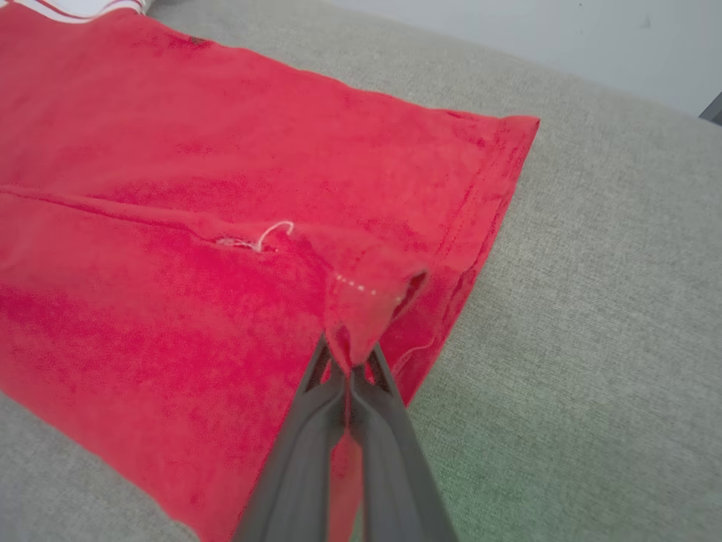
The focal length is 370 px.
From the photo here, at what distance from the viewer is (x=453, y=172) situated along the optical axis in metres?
0.19

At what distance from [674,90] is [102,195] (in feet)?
1.79

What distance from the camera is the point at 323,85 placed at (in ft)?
0.73

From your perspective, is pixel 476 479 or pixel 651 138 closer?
pixel 476 479

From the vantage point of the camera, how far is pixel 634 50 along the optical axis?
40.4 cm

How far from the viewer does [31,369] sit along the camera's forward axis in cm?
15.0

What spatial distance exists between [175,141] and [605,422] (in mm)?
246

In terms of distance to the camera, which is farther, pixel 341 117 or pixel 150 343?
pixel 341 117

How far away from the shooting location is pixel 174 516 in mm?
128

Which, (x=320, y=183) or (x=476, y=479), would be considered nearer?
(x=476, y=479)

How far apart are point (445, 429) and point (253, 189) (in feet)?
0.47

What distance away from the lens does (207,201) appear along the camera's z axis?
185 mm

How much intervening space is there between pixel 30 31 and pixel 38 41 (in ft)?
0.05

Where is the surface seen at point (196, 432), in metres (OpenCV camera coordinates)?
(-0.065, 0.064, 0.139)

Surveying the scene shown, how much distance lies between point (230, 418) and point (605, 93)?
11.28 inches

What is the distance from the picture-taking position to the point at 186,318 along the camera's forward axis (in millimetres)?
158

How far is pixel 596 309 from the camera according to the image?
166 millimetres

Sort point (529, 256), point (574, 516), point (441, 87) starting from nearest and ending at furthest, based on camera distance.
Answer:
point (574, 516) < point (529, 256) < point (441, 87)

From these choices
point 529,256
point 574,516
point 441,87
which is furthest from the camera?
point 441,87

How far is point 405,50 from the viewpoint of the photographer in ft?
0.86

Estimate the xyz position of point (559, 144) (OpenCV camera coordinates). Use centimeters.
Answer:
(11.0, -7.1, 21.6)

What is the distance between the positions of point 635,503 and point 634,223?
129 millimetres

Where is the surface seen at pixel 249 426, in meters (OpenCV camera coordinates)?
(-0.044, 0.061, 0.139)
